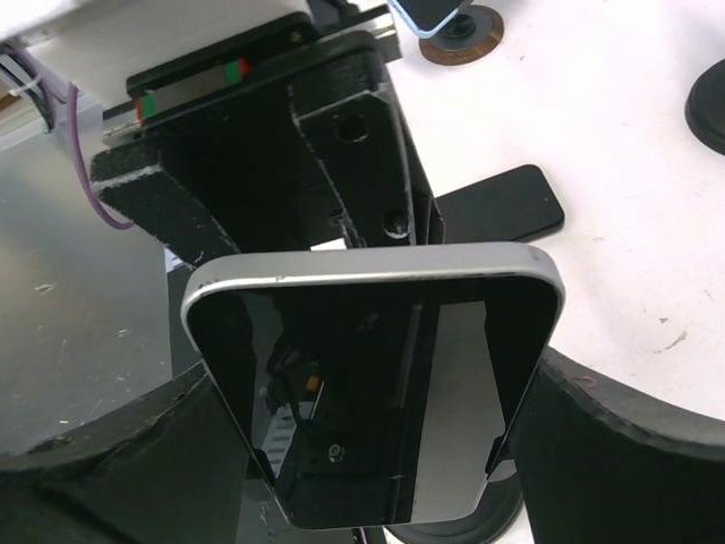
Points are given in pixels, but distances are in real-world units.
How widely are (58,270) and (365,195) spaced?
564 millimetres

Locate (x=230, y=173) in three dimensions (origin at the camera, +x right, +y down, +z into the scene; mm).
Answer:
(-35, -26, 134)

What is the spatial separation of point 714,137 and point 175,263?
1.659ft

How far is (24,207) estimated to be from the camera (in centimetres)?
65.4

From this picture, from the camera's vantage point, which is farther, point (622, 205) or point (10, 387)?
point (10, 387)

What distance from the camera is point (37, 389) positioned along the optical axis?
0.490 metres

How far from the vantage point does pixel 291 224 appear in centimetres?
15.2

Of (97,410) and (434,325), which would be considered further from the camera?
(97,410)

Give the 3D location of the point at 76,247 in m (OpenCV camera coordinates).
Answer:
(-0.331, -0.028, 0.579)

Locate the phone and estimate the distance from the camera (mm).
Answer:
[374, 374], 107 mm

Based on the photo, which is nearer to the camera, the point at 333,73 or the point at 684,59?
the point at 333,73

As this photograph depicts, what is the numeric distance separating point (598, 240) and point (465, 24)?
0.306 metres

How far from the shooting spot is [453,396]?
115mm

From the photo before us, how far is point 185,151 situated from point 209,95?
1.7 centimetres

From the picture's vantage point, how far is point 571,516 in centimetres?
8.9

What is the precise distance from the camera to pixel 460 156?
0.463m

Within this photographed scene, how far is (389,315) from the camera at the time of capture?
9.3 centimetres

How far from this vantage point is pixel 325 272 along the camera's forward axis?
0.086 m
